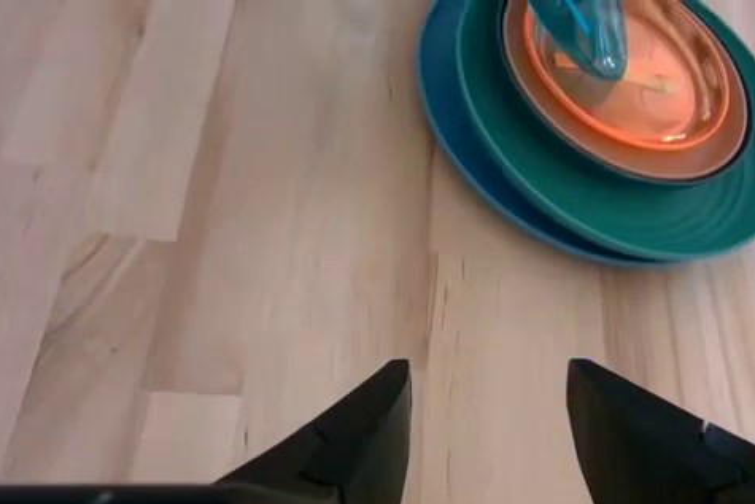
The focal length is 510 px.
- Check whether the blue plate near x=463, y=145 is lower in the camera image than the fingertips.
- No.
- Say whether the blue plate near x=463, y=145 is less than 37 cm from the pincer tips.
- Yes.
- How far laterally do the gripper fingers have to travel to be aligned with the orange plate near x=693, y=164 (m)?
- Right by 0.149 m.
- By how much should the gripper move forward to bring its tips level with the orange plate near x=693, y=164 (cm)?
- Roughly 24.4 cm.
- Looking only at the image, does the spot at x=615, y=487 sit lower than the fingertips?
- Yes.
